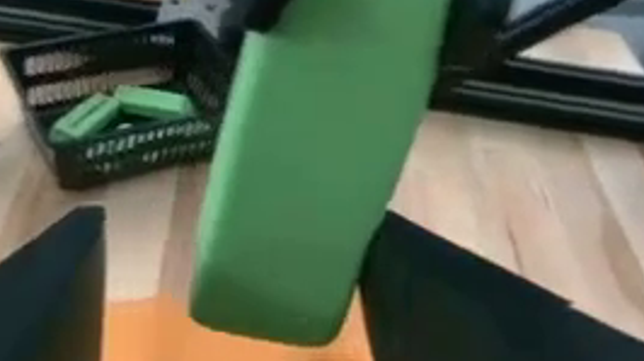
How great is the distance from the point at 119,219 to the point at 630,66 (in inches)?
19.57

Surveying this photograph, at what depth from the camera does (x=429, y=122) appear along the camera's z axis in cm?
64.4

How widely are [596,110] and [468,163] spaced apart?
0.431 ft

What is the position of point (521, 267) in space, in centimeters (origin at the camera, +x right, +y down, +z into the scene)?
(12.3, 5.4, 54.3)

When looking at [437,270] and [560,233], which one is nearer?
[437,270]

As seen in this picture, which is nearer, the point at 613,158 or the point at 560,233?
the point at 560,233

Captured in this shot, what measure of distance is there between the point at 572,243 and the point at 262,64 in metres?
0.52

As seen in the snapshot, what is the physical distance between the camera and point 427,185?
0.58 m

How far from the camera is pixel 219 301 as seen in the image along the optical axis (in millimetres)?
105

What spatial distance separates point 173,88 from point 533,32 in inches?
10.67

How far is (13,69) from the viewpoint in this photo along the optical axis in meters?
0.51

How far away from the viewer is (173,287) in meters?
0.46

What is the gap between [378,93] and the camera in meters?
0.09

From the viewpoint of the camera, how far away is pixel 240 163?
0.313ft

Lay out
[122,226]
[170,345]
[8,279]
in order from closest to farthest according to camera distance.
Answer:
[8,279] → [170,345] → [122,226]

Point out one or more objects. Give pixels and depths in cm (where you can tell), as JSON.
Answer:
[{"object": "bright green stubby block", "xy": [318, 107], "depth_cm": 9.3}, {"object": "black basket", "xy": [102, 119]}]

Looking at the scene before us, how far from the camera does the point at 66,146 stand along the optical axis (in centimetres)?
47.5

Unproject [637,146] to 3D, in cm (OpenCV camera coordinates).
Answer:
(24.4, -2.9, 68.3)
